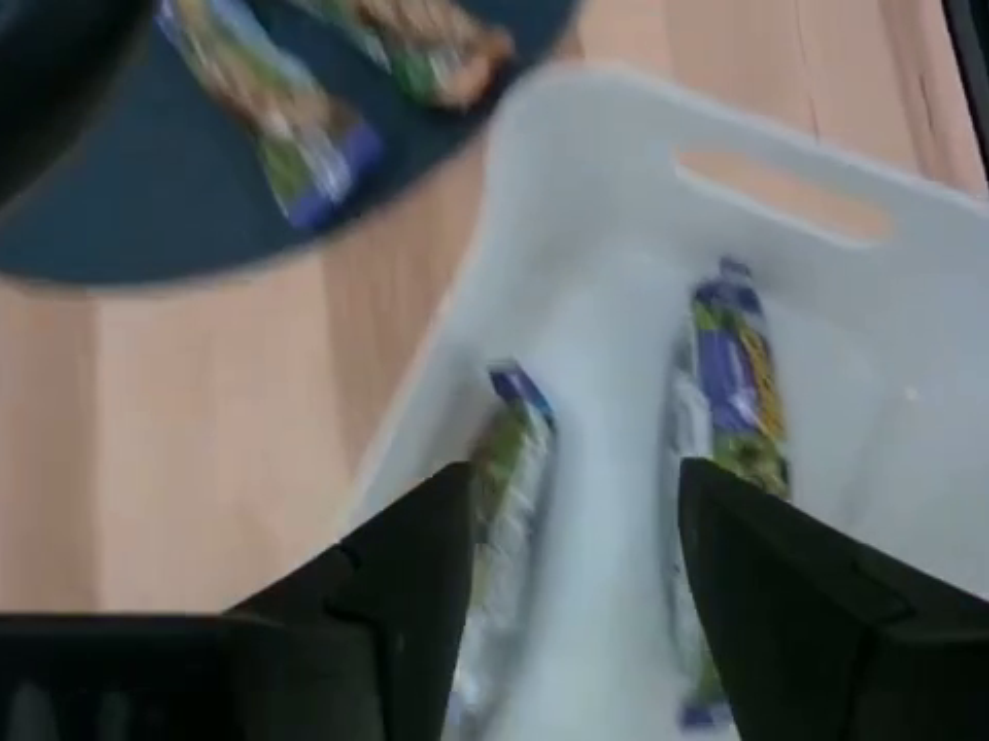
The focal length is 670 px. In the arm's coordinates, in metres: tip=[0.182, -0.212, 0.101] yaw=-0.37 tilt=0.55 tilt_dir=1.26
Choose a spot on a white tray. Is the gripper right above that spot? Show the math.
White tray: at (928, 245)
Spot straight below the gripper: (565, 504)
Gap right in the picture ≈ 0.095 m
Gap up in the picture ≈ 0.066 m
Picture right, in the arm's axes = (cos(yaw), sin(yaw)) = (cos(-0.37), sin(-0.37)) = (0.932, -0.362)
Picture up, in the arm's axes = (-sin(yaw), cos(yaw)) = (0.362, 0.932)
Move = gap right × picture right + gap up × picture up = 0.095 × (0.932, -0.362) + 0.066 × (0.362, 0.932) = (0.112, 0.027) m
New position = tip + move = (0.182, -0.212) + (0.112, 0.027) = (0.294, -0.185) m
Distance to move = √(0.112² + 0.027²) = 0.115 m
Lined up (within 0.02 m)? 0.115 ≥ 0.02, so no
